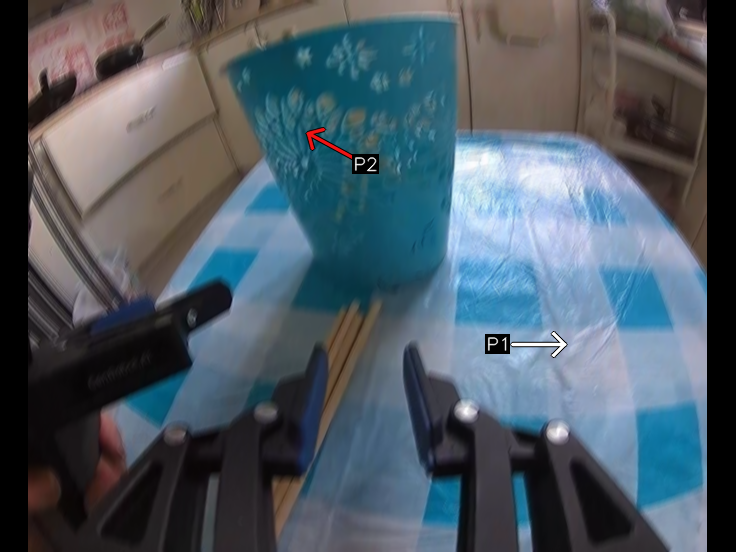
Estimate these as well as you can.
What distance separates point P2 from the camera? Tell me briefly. About 119 mm from the camera.
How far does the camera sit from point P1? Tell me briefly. Somewhere near 145 mm.
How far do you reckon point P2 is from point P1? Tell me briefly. Around 172 mm, point to point.
